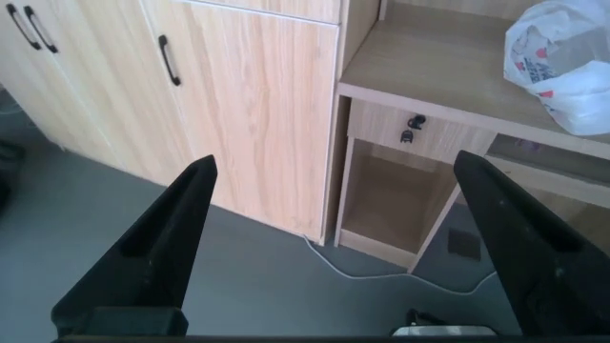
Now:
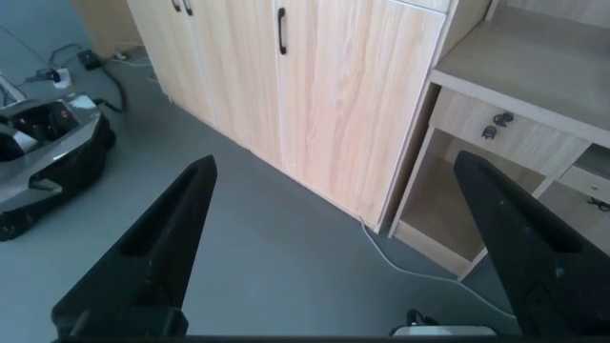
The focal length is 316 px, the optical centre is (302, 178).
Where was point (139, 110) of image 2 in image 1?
[24, 167]
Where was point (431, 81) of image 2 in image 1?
[340, 94]
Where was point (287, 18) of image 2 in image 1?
[171, 46]
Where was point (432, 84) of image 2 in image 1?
[341, 97]
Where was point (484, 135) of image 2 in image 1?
[403, 140]
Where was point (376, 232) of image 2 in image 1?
[321, 244]
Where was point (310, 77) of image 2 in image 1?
[213, 105]
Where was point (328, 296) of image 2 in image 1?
[286, 328]
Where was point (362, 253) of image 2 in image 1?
[312, 271]
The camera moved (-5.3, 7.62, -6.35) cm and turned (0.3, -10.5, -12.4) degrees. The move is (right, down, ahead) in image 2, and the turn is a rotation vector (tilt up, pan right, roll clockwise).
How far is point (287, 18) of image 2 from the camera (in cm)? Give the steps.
In image 1: (171, 46)
Lens distortion: small
Without the rotation = (171, 46) rotated by (-0.3, 10.5, 12.4) degrees = (263, 36)
Parallax in x = 263 - 287 = -24 px
Pixels from centre = 263 - 302 = -39 px
Depth = (focal length × move right - pixels from centre × move ahead) / parallax = (316 × (-5.3) - (-39) × (-6.35)) / (-24) = (-1674.8 - 247.65) / (-24) = -1922.45 / (-24) = 80.1 cm
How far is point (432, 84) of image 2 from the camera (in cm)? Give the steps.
In image 1: (341, 97)
Lens distortion: small
Without the rotation = (341, 97) rotated by (-0.3, 10.5, 12.4) degrees = (419, 112)
Parallax in y = 112 - 84 = 28 px
Pixels from centre = 112 - 178 = -66 px
Depth = (focal length × move down - pixels from centre × move ahead) / parallax = (316 × 7.62 - (-66) × (-6.35)) / 28 = (2407.92 - 419.1) / 28 = 1988.82 / 28 = 71.0 cm
